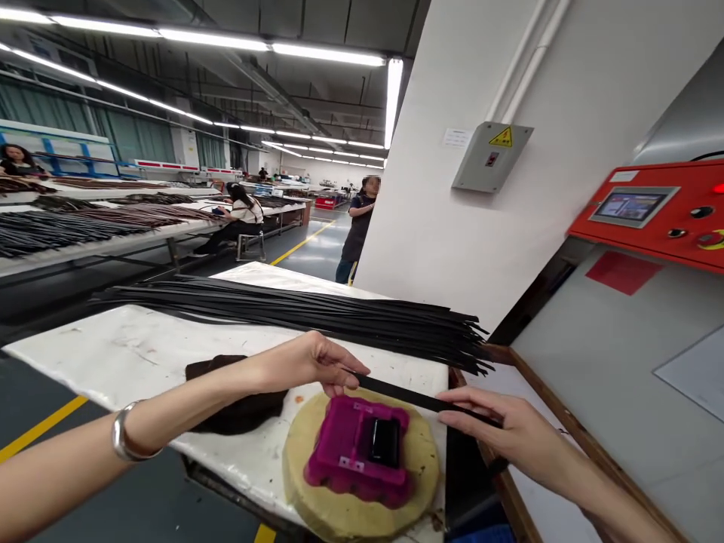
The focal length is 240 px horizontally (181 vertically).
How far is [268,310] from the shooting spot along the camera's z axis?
59.6 centimetres

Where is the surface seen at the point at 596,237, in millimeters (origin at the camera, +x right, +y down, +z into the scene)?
(849, -165, 927)

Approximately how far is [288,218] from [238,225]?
8.266 ft

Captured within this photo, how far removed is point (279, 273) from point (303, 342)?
0.631 metres

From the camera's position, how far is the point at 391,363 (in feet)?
1.691

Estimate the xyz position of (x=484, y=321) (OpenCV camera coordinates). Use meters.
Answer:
(0.648, 0.357, 1.332)

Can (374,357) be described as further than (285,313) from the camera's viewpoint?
No

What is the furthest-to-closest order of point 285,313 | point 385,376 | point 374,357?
point 285,313 → point 374,357 → point 385,376

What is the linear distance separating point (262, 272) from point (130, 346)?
1.419 ft

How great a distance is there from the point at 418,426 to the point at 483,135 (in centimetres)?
101.2

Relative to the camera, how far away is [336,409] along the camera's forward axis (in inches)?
12.35

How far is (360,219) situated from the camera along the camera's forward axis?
2.245 m

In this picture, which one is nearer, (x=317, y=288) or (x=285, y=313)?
(x=285, y=313)

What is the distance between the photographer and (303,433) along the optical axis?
30.2 centimetres

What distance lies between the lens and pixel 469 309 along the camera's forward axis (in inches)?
51.09

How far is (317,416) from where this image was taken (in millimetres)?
328

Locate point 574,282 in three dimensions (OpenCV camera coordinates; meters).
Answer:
(0.919, 0.063, 1.105)

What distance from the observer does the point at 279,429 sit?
13.58 inches

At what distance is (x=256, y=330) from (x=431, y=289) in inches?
36.43

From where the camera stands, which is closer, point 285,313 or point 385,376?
point 385,376

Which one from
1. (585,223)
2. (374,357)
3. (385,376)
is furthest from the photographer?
(585,223)

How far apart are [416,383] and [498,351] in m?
1.029

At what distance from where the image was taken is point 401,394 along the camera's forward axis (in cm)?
26.5
